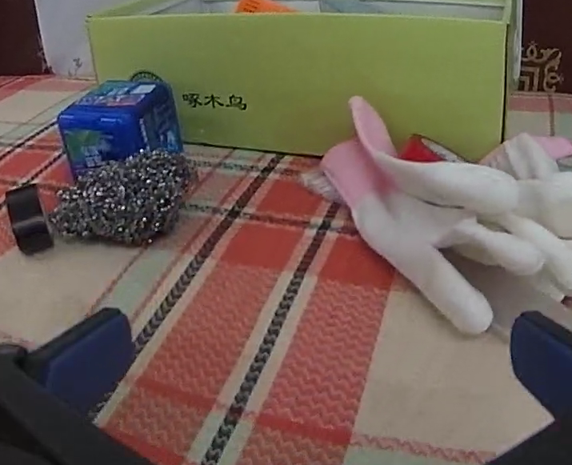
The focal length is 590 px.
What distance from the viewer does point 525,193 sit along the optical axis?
0.749 ft

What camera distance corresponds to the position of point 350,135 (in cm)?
34.5

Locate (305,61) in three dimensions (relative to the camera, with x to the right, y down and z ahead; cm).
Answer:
(1.1, -9.7, 32.9)

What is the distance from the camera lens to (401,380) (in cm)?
21.3

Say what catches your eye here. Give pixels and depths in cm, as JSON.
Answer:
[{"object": "gloves", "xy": [477, 230], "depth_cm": 22.2}, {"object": "tin", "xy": [122, 126], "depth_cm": 31.8}]

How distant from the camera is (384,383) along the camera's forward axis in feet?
0.699

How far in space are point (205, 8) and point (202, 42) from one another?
0.178 meters

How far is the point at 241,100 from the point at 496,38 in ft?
0.520

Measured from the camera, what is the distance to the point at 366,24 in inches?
11.96

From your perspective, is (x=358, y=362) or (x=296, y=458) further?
(x=358, y=362)

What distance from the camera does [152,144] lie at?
0.339 metres

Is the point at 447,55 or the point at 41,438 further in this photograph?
the point at 447,55

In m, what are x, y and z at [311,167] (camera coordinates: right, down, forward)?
(0.015, -0.039, 0.356)

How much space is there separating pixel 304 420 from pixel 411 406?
3.8 cm

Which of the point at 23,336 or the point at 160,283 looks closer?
the point at 23,336

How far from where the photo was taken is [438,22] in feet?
0.947

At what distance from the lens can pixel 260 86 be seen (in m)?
0.350

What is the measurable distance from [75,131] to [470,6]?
30.0cm
